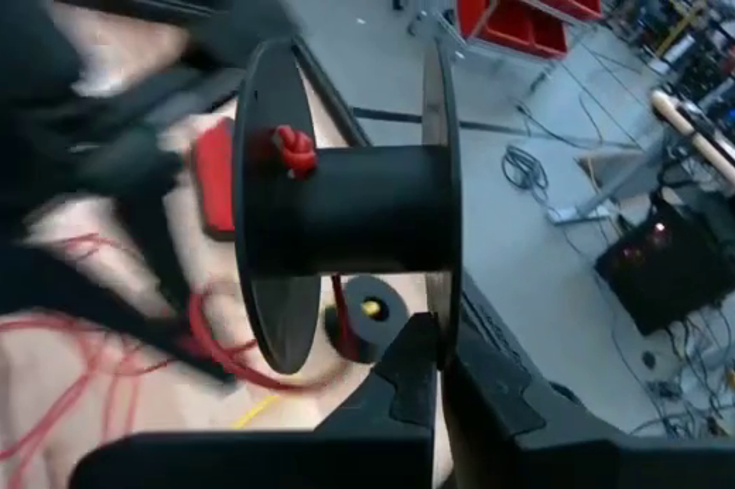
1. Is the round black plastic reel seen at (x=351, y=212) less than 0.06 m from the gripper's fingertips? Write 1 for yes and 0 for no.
1
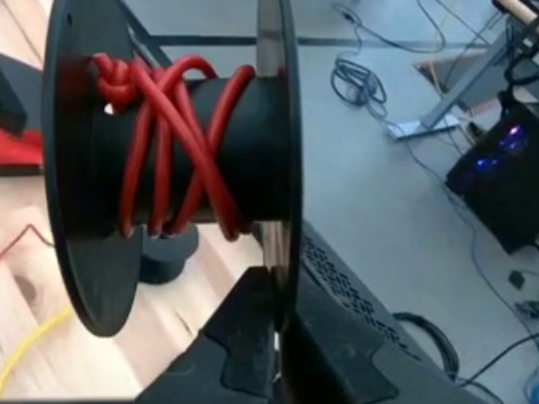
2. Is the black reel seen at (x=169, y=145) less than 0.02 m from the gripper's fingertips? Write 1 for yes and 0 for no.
0
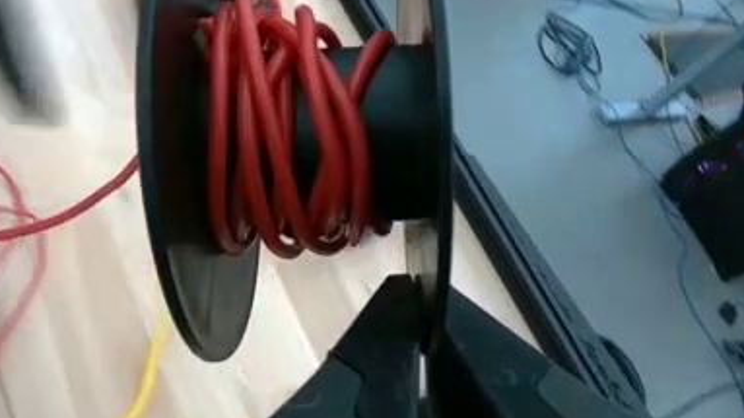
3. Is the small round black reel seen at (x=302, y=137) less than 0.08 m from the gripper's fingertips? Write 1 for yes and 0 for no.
1
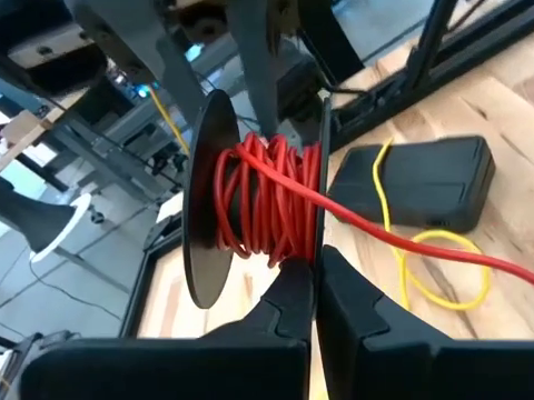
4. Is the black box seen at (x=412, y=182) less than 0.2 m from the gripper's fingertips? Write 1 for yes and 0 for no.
0
